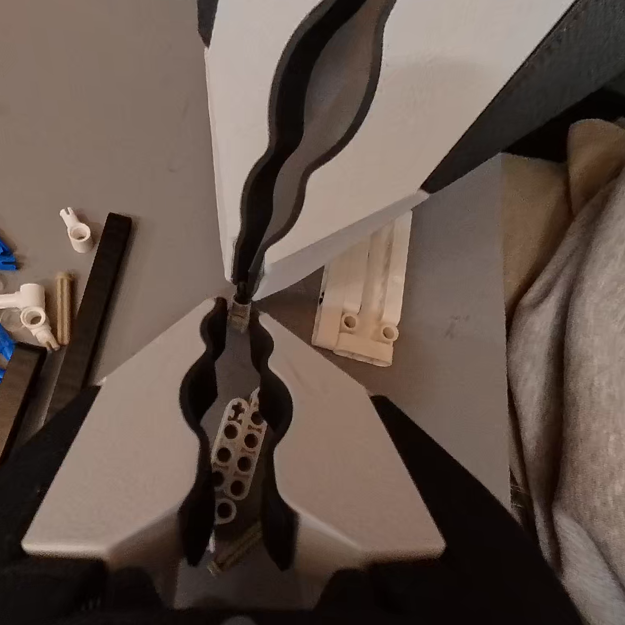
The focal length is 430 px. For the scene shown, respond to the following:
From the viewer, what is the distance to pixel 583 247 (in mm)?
279

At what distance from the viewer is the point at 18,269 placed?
138 millimetres

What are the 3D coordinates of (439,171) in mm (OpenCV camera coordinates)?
(24, -28, 95)

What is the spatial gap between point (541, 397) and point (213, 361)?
21.0 cm

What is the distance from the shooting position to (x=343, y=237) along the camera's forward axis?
11.2cm

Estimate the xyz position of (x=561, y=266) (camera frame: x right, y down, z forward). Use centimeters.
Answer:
(14.2, -2.4, 28.3)

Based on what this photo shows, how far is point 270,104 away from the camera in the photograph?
0.102 m

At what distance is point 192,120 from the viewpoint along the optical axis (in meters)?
0.184

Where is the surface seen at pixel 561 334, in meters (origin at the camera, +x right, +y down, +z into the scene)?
(0.131, 0.015, 0.257)

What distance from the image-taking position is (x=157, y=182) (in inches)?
6.64

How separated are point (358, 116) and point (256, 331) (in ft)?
0.197

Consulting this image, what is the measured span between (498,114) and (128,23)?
0.587ft

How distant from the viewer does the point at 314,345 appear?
0.167 m

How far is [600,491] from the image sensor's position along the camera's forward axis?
200 millimetres

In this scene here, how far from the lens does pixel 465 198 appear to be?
0.221m
